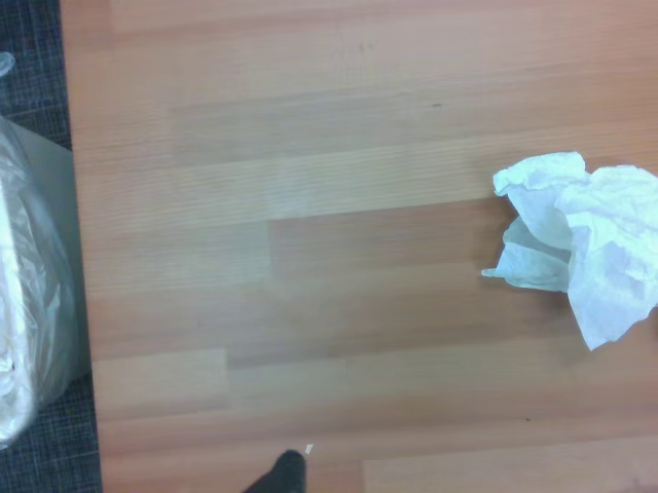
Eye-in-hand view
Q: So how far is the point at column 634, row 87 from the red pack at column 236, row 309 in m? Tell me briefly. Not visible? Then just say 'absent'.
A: absent
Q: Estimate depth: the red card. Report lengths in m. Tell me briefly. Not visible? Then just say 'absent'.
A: absent
Q: What depth does the camera see the point at column 296, row 386 at in m? Tell me briefly.
A: The point at column 296, row 386 sits about 0.421 meters away.
Q: Depth of the point at column 520, row 304 from the viewer in m? Tell me briefly.
A: 0.422 meters or so.
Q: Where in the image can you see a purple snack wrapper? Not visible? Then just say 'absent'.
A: absent
